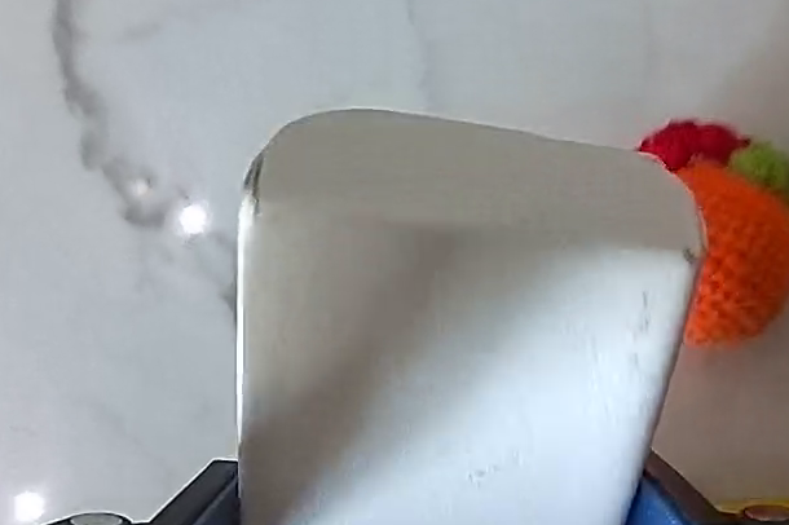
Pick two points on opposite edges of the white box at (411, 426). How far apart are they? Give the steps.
Real size: about 5.0 cm
Opposite edges: (238, 421), (650, 433)
Size in the image = sqrt((650 - 238)^2 + (433 - 421)^2) = 412 px
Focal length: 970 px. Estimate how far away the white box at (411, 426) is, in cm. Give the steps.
Depth = focal length * real size / size in the image = 970 * 5.0 / 412 = 11.8 cm
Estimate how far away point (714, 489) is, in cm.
22.4
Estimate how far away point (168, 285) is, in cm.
28.7
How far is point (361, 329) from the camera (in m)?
0.108
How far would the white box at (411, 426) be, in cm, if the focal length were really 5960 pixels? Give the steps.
Depth = focal length * real size / size in the image = 5960 * 5.0 / 412 = 72.3 cm
